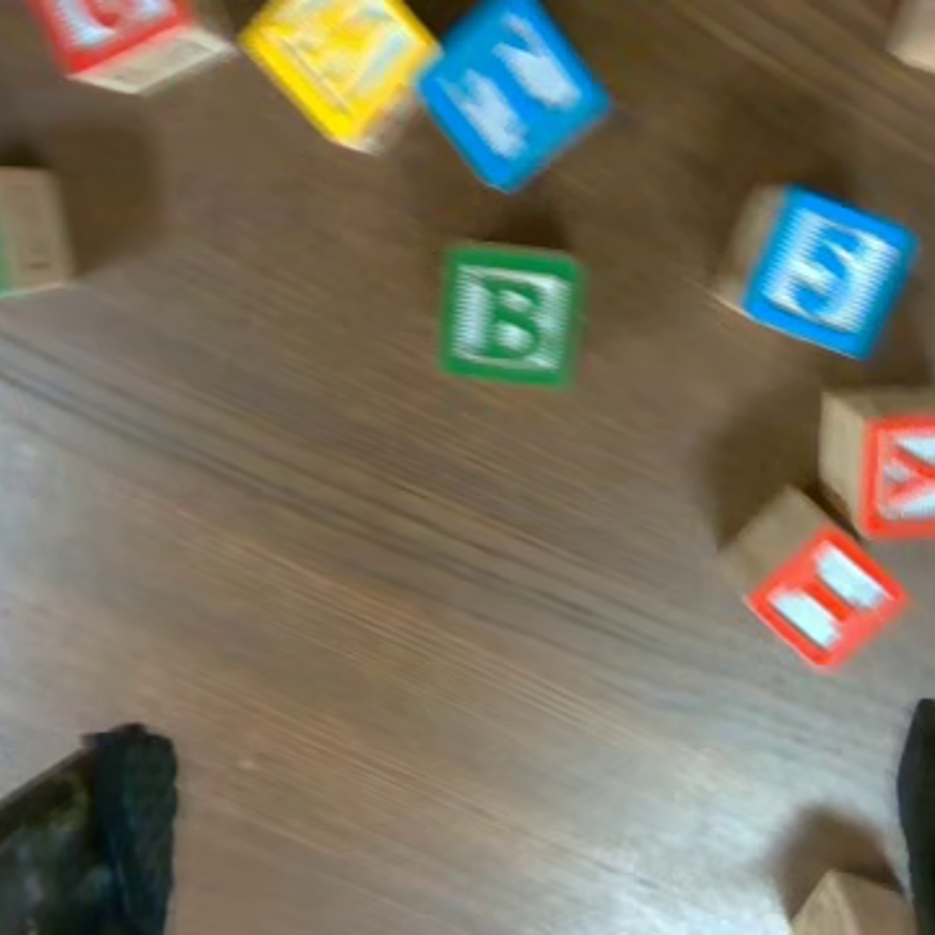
<question>Is the gripper going to be short of the green block at x=512, y=302 even after moving 72 mm in the direction it points?</question>
<answer>yes</answer>
<question>Along the viewing direction, how far away is the yellow block at x=344, y=50? Tell me briefly.</question>
<answer>About 181 mm from the camera.</answer>
<question>Before approaching the green block at x=512, y=302, how far must I move horizontally and vertically to be lined up? Answer in a sentence.</question>
<answer>1 mm right and 21 mm up should do it.</answer>
<question>In this wrist-cam shot, is the blue-topped block at x=829, y=274 on the left or the right side of the fingers? Tell me briefly.</question>
<answer>Right, no doubt.</answer>
